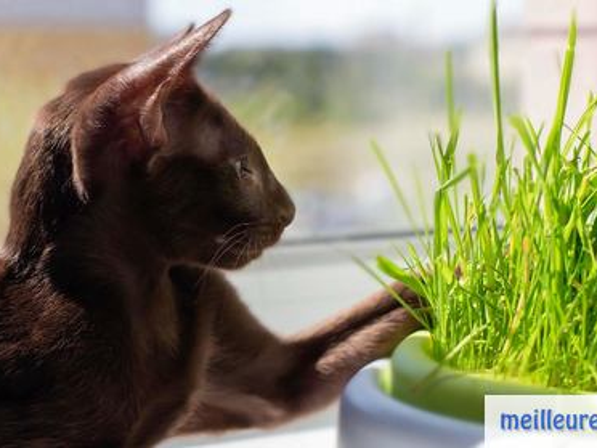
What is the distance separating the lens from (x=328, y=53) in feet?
3.38

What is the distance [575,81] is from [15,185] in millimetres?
731

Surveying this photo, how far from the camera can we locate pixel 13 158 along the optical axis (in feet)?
2.91

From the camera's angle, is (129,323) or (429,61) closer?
(129,323)

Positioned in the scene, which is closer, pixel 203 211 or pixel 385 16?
pixel 203 211

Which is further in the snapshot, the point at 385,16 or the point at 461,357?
the point at 385,16

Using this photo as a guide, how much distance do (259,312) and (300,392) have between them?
0.82 ft

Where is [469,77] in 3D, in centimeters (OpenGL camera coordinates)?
(16, 13, -107)

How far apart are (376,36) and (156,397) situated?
57 cm

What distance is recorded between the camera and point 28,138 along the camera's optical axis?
1.77ft

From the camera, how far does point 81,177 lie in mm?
505

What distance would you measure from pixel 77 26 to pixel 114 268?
43cm

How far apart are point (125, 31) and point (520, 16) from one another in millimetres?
397

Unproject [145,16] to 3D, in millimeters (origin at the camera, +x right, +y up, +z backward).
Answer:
(-124, 167, -926)

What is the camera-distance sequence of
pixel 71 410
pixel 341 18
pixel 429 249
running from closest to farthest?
pixel 71 410 < pixel 429 249 < pixel 341 18

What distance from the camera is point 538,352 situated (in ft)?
1.71

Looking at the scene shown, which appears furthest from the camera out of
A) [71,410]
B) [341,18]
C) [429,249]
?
[341,18]

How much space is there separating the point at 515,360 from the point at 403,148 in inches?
21.6

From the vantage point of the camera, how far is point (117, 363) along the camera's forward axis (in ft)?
1.69

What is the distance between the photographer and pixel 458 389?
0.50m

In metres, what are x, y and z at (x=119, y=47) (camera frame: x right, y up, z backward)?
(-0.14, 0.14, -0.92)

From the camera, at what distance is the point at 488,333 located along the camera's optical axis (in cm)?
54

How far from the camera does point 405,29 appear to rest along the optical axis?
41.1 inches
